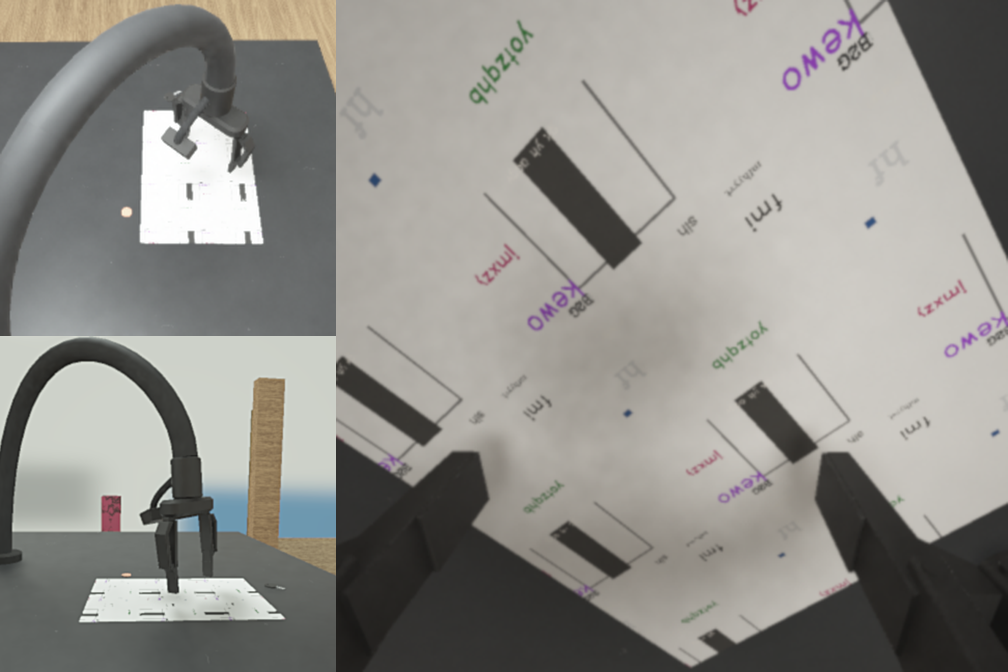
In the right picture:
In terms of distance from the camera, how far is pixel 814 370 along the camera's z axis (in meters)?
0.133

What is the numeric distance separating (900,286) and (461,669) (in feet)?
0.893

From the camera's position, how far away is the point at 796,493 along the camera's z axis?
0.152 m

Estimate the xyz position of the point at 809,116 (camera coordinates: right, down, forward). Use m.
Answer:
(0.036, -0.057, 0.108)

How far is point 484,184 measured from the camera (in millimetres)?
114

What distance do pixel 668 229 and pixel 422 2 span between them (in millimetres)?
75

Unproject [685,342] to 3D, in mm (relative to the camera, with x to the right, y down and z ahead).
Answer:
(5, 3, 130)

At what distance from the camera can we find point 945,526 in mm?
158

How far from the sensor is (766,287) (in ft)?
0.406

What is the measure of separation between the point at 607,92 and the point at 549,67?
0.015m

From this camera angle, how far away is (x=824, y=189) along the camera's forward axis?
0.114 meters

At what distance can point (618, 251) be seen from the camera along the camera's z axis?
12.0cm

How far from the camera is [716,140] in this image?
11.0 centimetres

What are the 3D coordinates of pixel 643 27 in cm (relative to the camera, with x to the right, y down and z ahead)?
(-0.6, -7.3, 10.3)

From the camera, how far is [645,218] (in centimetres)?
11.7
